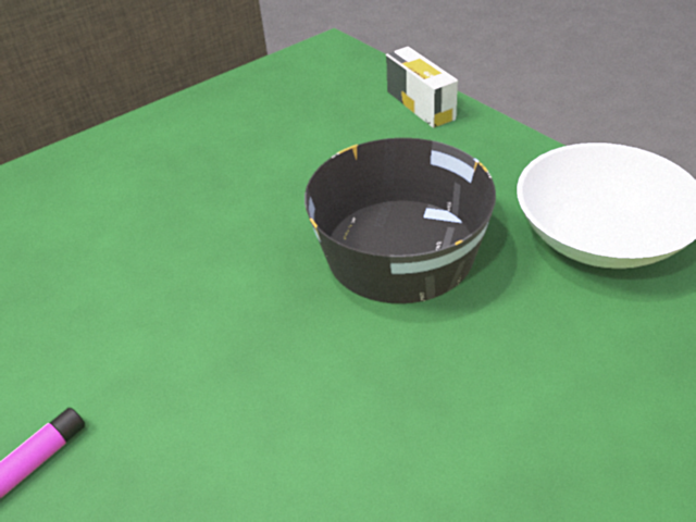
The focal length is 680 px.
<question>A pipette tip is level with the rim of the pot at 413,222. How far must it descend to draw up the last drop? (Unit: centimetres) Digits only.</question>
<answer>5.1</answer>
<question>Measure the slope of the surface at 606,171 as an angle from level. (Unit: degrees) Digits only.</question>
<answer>54</answer>
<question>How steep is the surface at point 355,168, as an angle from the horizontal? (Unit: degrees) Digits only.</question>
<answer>79</answer>
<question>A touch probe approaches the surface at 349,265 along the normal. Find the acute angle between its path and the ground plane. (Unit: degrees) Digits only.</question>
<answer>11</answer>
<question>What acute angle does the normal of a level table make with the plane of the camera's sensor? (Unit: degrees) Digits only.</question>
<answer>44</answer>
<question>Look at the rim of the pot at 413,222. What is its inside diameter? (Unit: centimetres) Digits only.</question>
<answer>12.7</answer>
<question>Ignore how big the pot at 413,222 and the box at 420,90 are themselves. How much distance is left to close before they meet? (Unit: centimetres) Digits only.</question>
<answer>9.8</answer>
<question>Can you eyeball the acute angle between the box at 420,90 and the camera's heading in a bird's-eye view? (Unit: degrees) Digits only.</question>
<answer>26</answer>
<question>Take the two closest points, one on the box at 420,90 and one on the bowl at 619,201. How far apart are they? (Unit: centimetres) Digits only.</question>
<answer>12.3</answer>
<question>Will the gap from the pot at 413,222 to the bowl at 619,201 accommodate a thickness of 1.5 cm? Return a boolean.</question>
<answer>true</answer>
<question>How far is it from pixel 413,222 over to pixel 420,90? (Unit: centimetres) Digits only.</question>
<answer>15.2</answer>
